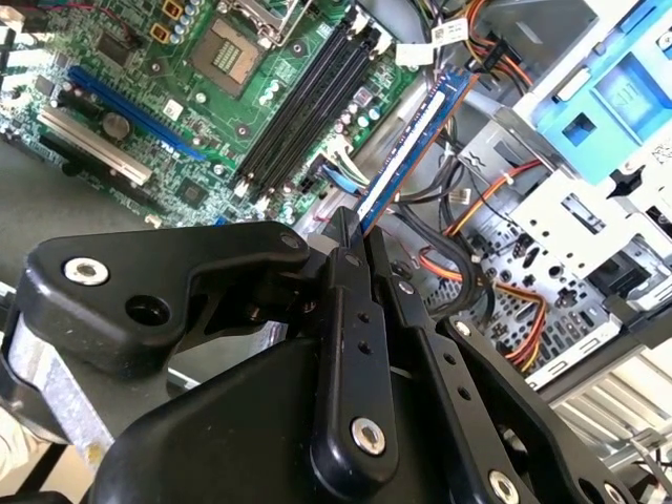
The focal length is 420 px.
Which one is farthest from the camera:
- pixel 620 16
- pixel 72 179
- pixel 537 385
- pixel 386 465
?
pixel 72 179

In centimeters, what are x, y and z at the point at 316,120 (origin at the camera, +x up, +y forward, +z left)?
(10.1, 31.9, 1.4)

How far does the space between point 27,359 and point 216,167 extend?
0.288 m

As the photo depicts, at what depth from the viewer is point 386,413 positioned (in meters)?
0.069

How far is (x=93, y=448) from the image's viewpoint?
0.203 feet

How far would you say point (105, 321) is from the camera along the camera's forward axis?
0.208ft

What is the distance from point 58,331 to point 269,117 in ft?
0.929

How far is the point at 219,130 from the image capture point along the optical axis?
0.328m

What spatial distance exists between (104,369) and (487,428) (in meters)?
0.067

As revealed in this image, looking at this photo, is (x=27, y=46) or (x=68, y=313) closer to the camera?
(x=68, y=313)

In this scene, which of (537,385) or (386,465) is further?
(537,385)

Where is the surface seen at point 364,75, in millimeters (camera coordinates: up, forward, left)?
(130, 307, -22)

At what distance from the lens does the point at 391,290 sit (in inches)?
4.77

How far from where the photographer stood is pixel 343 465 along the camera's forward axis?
0.190 ft

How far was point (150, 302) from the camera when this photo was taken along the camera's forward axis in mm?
72

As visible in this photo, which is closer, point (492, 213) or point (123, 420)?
point (123, 420)

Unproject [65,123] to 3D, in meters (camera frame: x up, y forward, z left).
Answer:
(0.097, 0.313, 0.205)

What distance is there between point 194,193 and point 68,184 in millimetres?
102

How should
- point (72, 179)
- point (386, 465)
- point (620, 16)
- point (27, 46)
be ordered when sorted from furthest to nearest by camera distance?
1. point (72, 179)
2. point (27, 46)
3. point (620, 16)
4. point (386, 465)

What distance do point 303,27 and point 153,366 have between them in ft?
0.943

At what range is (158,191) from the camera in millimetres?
352

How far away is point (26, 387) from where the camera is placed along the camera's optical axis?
74mm
